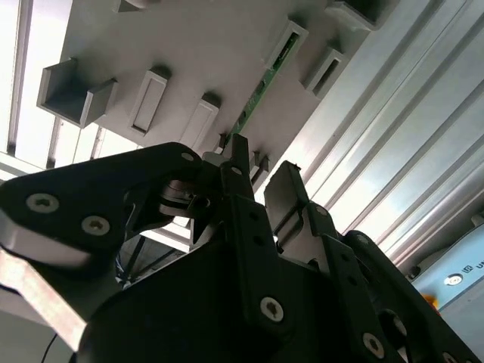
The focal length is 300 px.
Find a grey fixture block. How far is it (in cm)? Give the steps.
Position in the image: (66, 97)
Opposite edges: (42, 75), (107, 108)
Span in the image = √((107 - 42)² + (108 - 75)²) = 73 px
Actual span ≈ 5.4 cm
Distance = focal length · actual span / span in the image = 300 · 5.4 / 73 = 22.2 cm
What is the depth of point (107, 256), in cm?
6.8
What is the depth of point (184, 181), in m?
0.11
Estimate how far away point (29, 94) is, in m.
0.27
